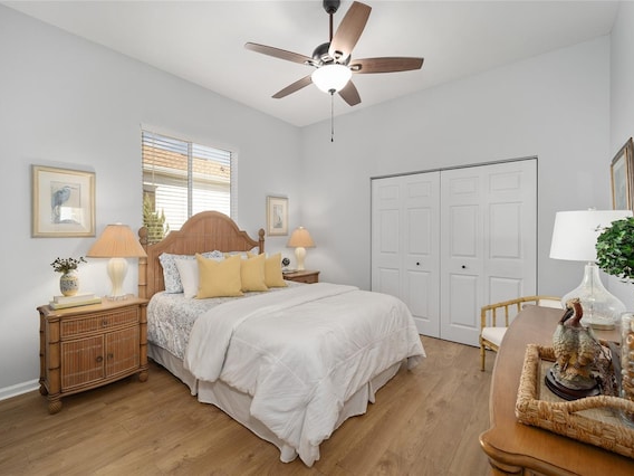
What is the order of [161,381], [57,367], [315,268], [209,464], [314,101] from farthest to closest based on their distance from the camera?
1. [315,268]
2. [314,101]
3. [161,381]
4. [57,367]
5. [209,464]

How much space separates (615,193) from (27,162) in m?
4.61

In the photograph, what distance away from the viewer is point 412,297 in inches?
157

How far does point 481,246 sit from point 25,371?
175 inches

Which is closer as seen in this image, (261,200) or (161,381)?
(161,381)

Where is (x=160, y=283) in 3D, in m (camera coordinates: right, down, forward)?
(-1.65, 0.47, 3.19)

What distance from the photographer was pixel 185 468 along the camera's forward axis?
5.49 ft

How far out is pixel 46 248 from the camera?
2.52 m

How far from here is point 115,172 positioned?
2947 millimetres

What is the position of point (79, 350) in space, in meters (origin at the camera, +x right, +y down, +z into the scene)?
(-1.77, 0.83, 2.24)

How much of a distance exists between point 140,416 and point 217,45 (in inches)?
125

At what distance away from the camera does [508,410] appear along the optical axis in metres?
0.83

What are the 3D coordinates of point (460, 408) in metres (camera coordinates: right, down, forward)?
(1.05, 1.25, 2.29)

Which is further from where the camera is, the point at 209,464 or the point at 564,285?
the point at 564,285

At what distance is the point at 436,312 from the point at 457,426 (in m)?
1.84

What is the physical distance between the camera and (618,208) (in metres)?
2.28

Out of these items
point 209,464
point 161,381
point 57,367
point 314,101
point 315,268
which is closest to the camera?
point 209,464

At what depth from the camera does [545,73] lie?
309cm

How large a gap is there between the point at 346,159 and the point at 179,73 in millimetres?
2386

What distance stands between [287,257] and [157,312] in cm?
232

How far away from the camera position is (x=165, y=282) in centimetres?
309

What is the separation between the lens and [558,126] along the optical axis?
120 inches
